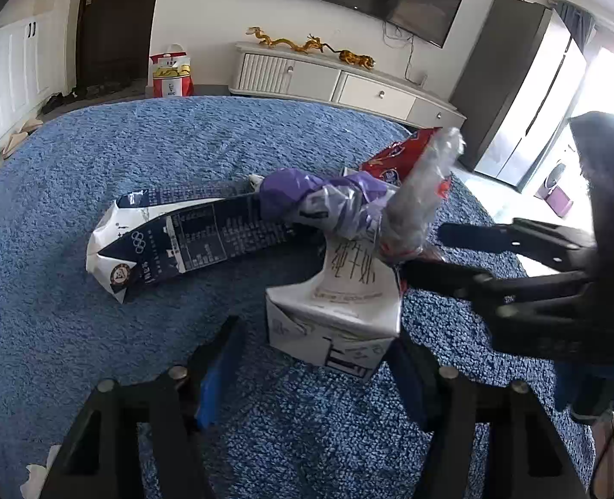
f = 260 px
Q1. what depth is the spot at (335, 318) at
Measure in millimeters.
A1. 97 mm

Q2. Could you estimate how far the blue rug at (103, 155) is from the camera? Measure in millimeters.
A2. 185 mm

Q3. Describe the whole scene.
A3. Several pieces of crumpled packaging, including a white carton, a navy and white one and a purple wrapper, lie on a textured blue surface. Black gripper parts show at the right and bottom edges. Behind them is a room with a pale low cabinet, a tall grey unit and a dark screen on the wall.

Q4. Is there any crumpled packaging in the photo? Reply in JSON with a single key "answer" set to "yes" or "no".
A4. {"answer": "yes"}

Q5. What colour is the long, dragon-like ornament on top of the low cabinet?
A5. Gold

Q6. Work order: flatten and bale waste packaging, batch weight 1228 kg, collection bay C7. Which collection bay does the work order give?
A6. C7

